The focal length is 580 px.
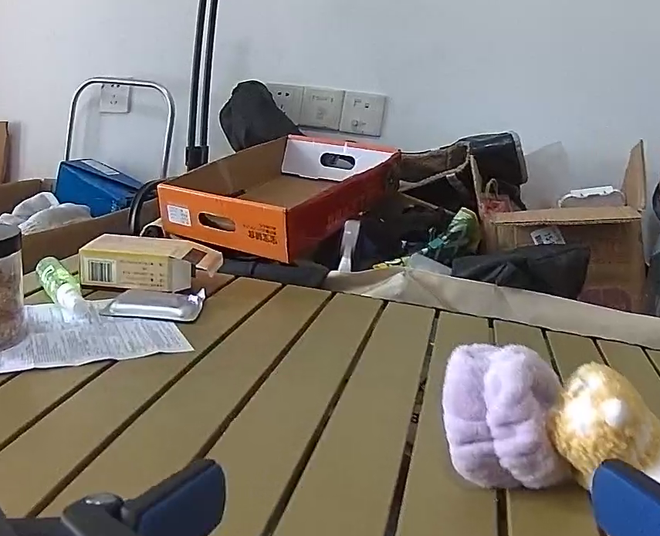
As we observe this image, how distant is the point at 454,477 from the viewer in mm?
331

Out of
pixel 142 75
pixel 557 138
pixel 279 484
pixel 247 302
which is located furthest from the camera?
pixel 142 75

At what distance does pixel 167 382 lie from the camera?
417 mm

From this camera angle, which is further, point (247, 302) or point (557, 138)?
point (557, 138)

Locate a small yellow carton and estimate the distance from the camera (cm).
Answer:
(143,263), 59.0 cm

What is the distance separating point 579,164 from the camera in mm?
1077

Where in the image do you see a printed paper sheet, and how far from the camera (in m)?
(104,338), 0.476 m

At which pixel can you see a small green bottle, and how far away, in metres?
(58,280), 0.540 metres

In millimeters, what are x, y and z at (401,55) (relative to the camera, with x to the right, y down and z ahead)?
(136, -438, 1125)

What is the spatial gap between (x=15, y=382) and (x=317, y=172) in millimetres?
717

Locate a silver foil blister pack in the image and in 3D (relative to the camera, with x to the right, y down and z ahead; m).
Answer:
[154,307], at (-0.170, 0.035, 0.539)

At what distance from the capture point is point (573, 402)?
0.276m

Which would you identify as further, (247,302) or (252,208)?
(252,208)

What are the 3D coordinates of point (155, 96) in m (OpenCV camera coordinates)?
(-0.412, -0.402, 1.263)

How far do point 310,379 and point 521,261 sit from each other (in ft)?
1.087

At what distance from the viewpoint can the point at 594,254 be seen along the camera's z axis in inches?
29.04

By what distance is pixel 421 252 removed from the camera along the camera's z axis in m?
0.752

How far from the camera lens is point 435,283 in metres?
0.672

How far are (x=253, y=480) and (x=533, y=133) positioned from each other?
38.75 inches

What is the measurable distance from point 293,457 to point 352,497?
1.99 inches

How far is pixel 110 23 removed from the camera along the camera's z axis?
1.244 metres
